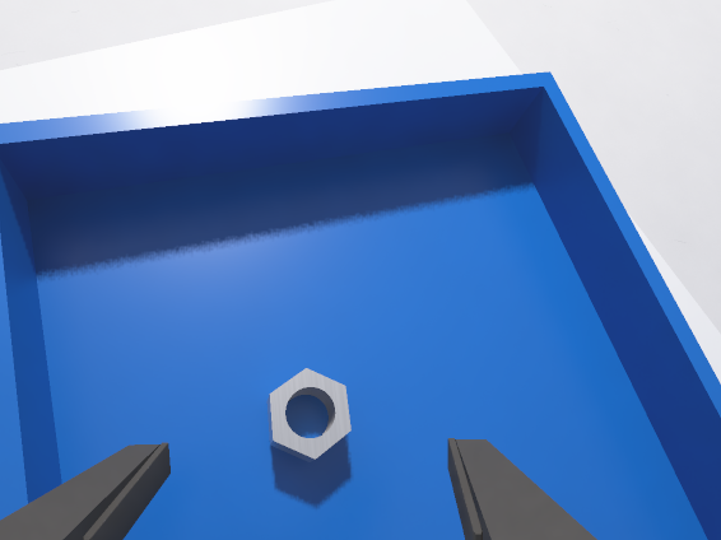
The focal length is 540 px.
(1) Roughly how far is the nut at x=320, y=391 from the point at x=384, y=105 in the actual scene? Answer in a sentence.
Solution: Taking depth into account, the nut at x=320, y=391 and the point at x=384, y=105 are 11.4cm apart.
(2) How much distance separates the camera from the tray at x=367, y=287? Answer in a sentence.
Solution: The depth of the tray at x=367, y=287 is 21.6cm.
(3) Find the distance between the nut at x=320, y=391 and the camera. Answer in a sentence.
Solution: From where the picture was taken, the nut at x=320, y=391 is about 18.5cm away.
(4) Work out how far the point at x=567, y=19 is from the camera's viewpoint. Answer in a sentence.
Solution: The distance between the lens and the point at x=567, y=19 is 32.0cm.
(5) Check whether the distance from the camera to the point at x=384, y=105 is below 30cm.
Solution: Yes.
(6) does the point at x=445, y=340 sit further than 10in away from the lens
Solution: No.
